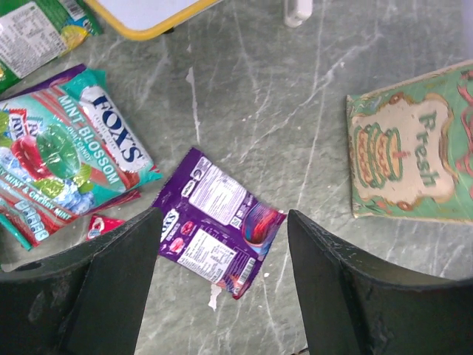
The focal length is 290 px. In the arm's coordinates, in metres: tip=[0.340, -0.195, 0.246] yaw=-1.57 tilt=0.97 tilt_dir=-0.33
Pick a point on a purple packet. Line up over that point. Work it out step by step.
Purple packet: pixel (218, 233)
Where the gripper would land: (160, 198)
Error right in the picture ≈ 0.070 m
Error up in the picture ≈ -0.046 m
Picture right, in the arm's axes = (cos(yaw), sin(yaw)) = (cos(-1.57), sin(-1.57)) = (0.001, -1.000)
Picture up, in the arm's axes = (-sin(yaw), cos(yaw)) = (1.000, 0.001)
Move = error right × picture right + error up × picture up = 0.070 × (0.001, -1.000) + (-0.046) × (1.000, 0.001) = (-0.046, -0.070) m
Target = tip + move = (0.340, -0.195) + (-0.046, -0.070) = (0.294, -0.265) m
Distance to move = √((-0.046)² + (-0.070)²) = 0.084 m
Lined up to begin with (within 0.02 m)? 0.084 ≥ 0.02, so no
